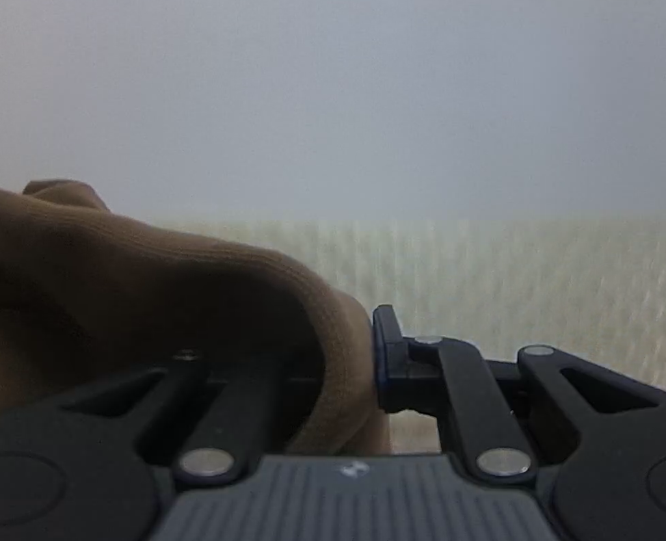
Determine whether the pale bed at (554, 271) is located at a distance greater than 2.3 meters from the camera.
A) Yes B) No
B
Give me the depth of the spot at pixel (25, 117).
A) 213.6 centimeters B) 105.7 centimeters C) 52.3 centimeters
B
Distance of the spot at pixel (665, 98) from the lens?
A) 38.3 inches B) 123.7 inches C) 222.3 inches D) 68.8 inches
A
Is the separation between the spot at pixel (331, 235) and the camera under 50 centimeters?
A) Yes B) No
B
